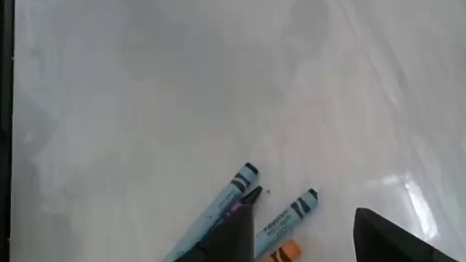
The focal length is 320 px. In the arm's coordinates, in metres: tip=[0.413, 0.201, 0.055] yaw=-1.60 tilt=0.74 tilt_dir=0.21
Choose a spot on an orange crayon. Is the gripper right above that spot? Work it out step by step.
Orange crayon: pixel (286, 254)
Going straight down, the gripper lands at: (317, 241)
Error right in the picture: about -0.015 m
Error up in the picture: about -0.006 m
Picture right, in the arm's axes = (cos(yaw), sin(yaw)) = (cos(-1.60), sin(-1.60)) = (-0.029, -1.000)
Picture up, in the arm's axes = (-sin(yaw), cos(yaw)) = (1.000, -0.029)
Move = error right * picture right + error up * picture up = -0.015 * (-0.029, -1.000) + (-0.006) * (1.000, -0.029) = (-0.006, 0.015) m
New position = tip + move = (0.413, 0.201) + (-0.006, 0.015) = (0.407, 0.216) m
Distance to move = sqrt((-0.006)^2 + 0.015^2) = 0.016 m
Lined up (within 0.02 m)? 0.016 < 0.02, so yes
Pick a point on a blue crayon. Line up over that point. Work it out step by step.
Blue crayon: pixel (246, 176)
Going straight down, the gripper lands at: (317, 241)
Error right in the picture: about -0.034 m
Error up in the picture: about 0.033 m
Picture right, in the arm's axes = (cos(yaw), sin(yaw)) = (cos(-1.60), sin(-1.60)) = (-0.029, -1.000)
Picture up, in the arm's axes = (-sin(yaw), cos(yaw)) = (1.000, -0.029)
Move = error right * picture right + error up * picture up = -0.034 * (-0.029, -1.000) + 0.033 * (1.000, -0.029) = (0.034, 0.033) m
New position = tip + move = (0.413, 0.201) + (0.034, 0.033) = (0.447, 0.234) m
Distance to move = sqrt(0.034^2 + 0.033^2) = 0.047 m
Lined up before the move (within 0.02 m)? 0.047 >= 0.02, so no
